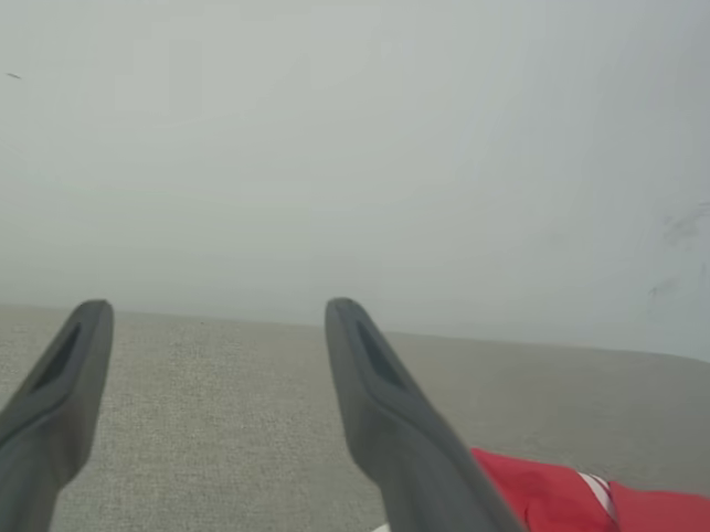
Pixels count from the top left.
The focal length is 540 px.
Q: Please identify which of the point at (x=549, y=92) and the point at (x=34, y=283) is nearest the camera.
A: point at (x=34, y=283)
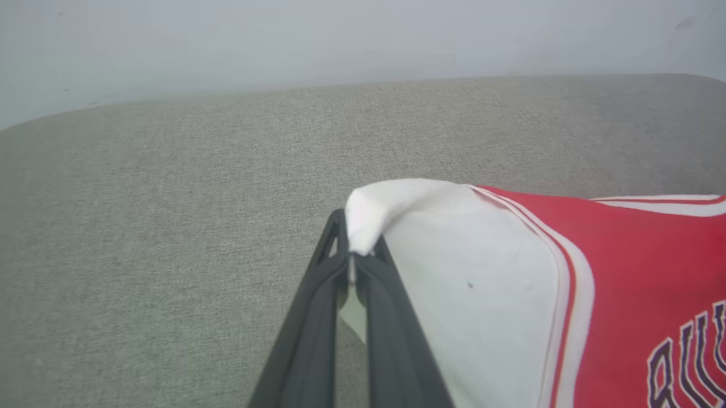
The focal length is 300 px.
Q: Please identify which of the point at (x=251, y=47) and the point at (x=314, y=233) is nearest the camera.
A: point at (x=314, y=233)
